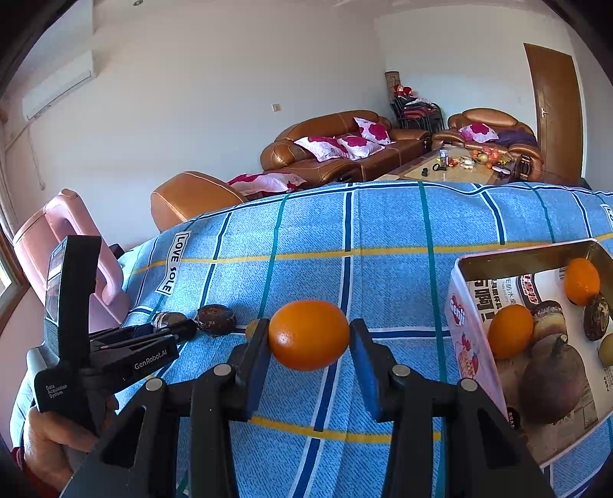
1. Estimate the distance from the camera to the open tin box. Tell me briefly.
About 0.111 m from the camera.
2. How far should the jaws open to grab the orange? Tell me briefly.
That'd be about 0.038 m.
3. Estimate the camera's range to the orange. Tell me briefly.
Depth: 0.102 m.
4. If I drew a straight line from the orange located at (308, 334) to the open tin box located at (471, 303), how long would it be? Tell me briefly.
They're about 0.095 m apart.
